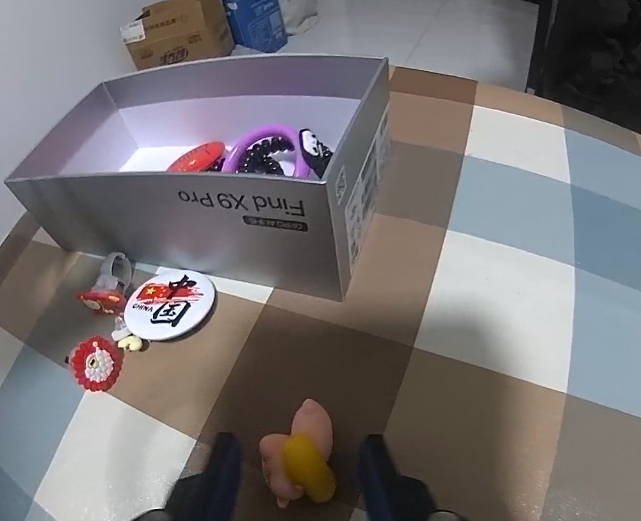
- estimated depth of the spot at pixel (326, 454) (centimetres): 11
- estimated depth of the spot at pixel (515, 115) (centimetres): 23
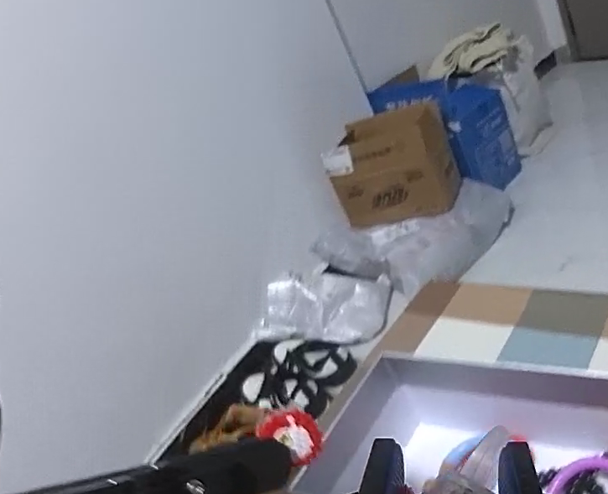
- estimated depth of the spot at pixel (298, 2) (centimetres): 123
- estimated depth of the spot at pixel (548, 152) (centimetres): 147
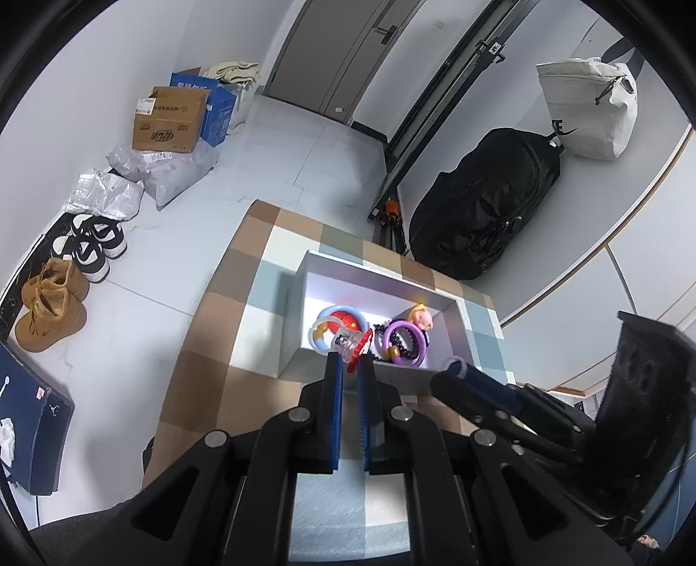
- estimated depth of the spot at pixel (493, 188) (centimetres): 47
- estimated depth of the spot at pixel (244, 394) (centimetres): 19
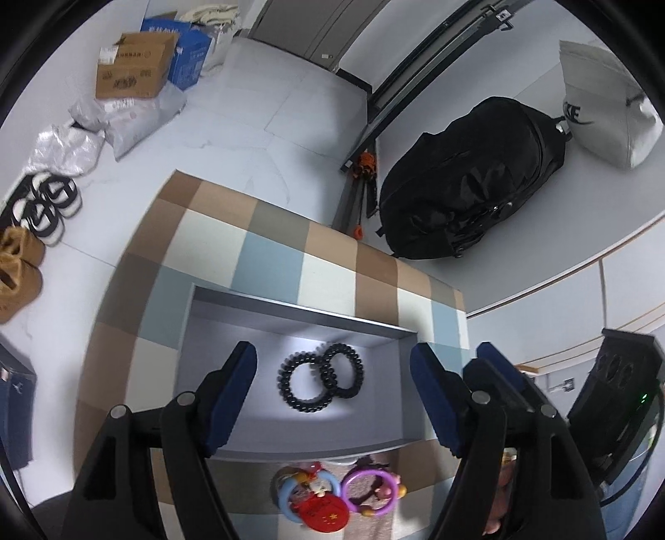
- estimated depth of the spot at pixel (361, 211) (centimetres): 101
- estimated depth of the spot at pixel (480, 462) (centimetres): 4
